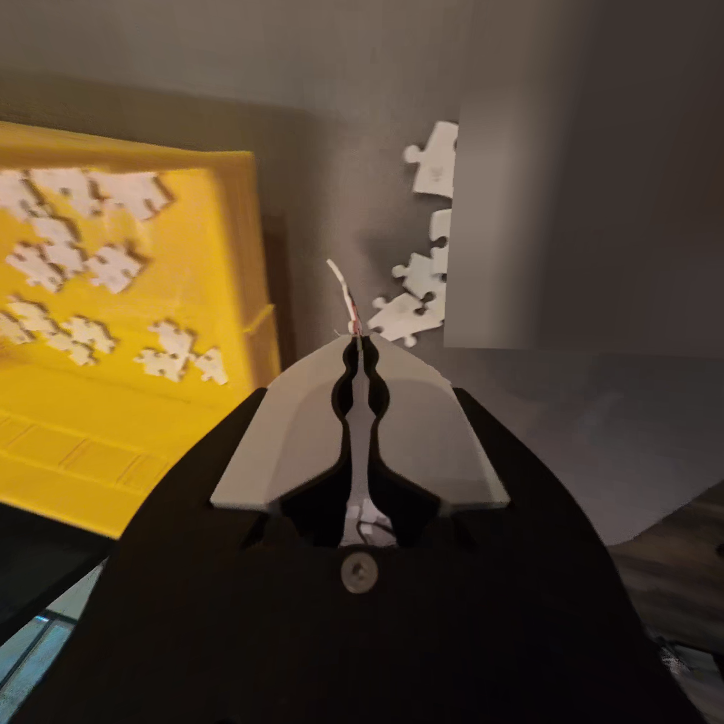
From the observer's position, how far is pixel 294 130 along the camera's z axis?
0.401 feet

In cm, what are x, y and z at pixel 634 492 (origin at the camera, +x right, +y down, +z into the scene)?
(18.5, 8.9, 20.7)

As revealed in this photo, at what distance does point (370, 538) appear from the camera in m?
0.373

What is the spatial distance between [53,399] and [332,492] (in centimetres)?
29.6

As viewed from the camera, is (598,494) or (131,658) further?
(598,494)

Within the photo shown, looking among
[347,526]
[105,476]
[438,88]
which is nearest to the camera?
[438,88]

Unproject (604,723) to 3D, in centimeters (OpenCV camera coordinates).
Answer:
(2.9, 4.3, 3.6)

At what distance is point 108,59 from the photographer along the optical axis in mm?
121

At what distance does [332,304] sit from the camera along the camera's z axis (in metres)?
0.170

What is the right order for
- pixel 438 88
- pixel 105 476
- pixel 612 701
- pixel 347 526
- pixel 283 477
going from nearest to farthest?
pixel 612 701, pixel 283 477, pixel 438 88, pixel 105 476, pixel 347 526

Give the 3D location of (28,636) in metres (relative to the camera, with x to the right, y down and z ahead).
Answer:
(-3.699, 3.046, 3.372)

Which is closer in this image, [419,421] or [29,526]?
[419,421]

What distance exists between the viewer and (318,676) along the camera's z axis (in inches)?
1.54

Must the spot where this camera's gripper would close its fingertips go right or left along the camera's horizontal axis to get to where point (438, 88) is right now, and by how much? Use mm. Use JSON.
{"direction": "right", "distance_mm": 26}

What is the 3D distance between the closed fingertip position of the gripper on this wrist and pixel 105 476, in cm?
20.3

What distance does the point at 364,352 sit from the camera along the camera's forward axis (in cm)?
11.8

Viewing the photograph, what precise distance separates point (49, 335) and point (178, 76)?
0.737 ft

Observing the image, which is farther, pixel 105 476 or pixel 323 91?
pixel 105 476

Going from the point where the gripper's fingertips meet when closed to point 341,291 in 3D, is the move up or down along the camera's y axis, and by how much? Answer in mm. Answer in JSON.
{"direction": "up", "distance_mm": 28}

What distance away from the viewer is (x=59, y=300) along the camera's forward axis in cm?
21.3

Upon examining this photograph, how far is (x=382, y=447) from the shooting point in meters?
0.075

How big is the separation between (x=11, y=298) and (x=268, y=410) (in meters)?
0.269

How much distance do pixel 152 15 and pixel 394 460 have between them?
17.5 centimetres

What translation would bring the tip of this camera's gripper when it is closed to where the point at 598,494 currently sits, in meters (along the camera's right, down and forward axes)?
(0.169, 0.105, 0.074)

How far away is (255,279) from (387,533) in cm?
33.0

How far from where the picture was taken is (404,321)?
0.163 meters

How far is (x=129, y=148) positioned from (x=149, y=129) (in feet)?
0.284
